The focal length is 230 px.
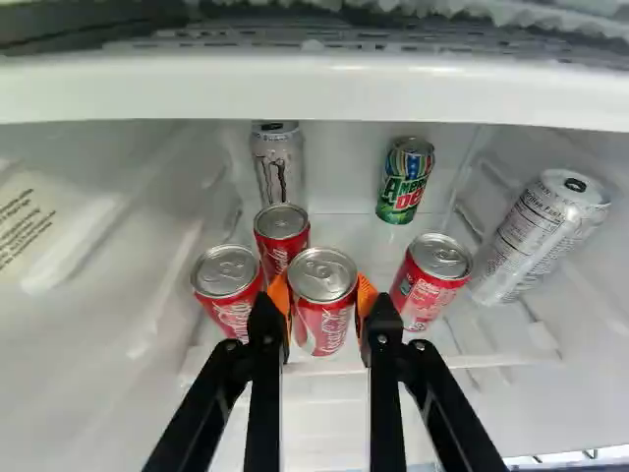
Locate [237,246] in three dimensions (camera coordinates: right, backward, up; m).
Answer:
(-0.077, -0.210, 0.000)

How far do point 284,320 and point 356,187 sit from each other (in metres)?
0.295

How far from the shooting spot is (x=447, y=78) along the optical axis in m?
0.065

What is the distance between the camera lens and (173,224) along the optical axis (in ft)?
0.719

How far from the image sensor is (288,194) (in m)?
0.302

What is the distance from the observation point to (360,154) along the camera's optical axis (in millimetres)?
348

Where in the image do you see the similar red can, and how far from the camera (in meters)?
(227, 287), 0.181 meters

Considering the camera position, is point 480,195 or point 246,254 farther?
point 480,195

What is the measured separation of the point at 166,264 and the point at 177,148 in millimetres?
110

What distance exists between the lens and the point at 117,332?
0.511 feet

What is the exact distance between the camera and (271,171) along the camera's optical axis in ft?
0.905

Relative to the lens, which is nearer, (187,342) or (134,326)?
(134,326)

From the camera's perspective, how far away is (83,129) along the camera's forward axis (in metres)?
0.129

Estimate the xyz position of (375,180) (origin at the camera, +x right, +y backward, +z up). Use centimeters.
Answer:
(8.4, -37.8, 10.6)

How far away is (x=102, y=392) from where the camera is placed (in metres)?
0.142

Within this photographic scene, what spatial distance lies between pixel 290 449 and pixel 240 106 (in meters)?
0.616

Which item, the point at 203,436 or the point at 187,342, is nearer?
the point at 203,436

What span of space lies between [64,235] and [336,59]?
158 mm
